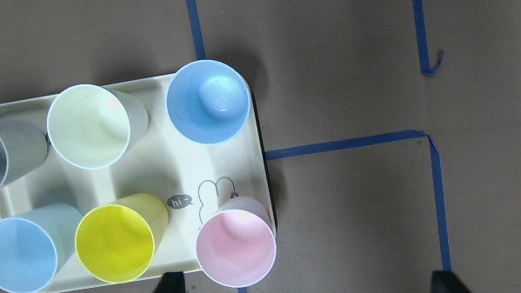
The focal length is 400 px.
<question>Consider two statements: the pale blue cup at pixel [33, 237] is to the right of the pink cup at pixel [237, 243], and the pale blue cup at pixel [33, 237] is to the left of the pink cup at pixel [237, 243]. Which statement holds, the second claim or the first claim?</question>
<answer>the second claim</answer>
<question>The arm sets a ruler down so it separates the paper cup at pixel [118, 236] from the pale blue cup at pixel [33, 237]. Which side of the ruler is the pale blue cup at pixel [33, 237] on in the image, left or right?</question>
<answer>left</answer>
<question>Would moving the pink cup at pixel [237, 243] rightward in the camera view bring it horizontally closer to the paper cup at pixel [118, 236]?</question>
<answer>no</answer>
